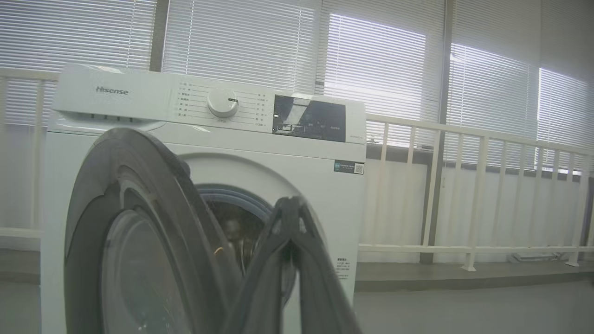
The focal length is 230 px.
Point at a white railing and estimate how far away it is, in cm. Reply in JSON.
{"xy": [471, 248], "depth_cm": 154.7}
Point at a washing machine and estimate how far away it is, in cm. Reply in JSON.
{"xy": [256, 144], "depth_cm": 44.3}
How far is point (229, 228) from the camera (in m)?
0.458
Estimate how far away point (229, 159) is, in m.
0.446
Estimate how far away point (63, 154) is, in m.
0.384
